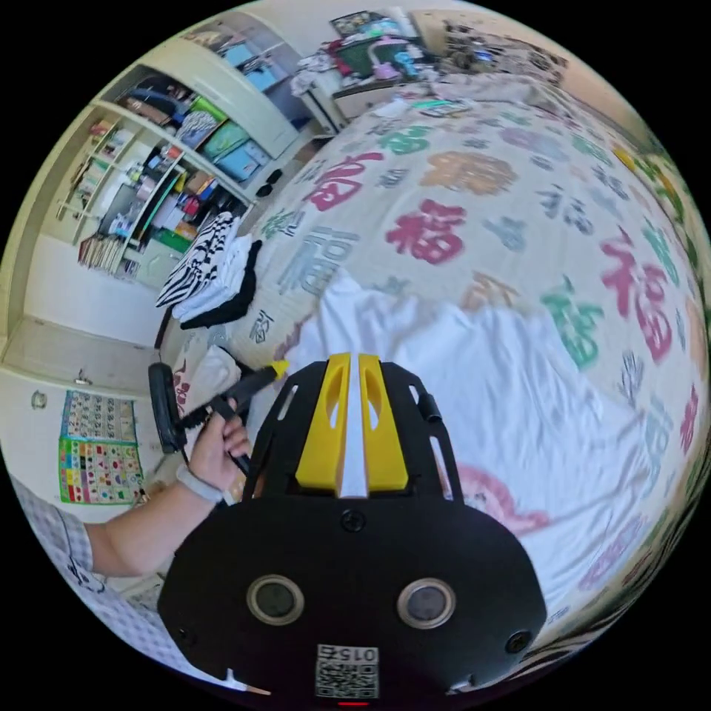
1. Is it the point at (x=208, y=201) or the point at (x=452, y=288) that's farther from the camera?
I think the point at (x=208, y=201).
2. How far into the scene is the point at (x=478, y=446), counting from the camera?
It's 0.201 m away.
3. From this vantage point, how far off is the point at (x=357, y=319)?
Depth: 0.296 m.
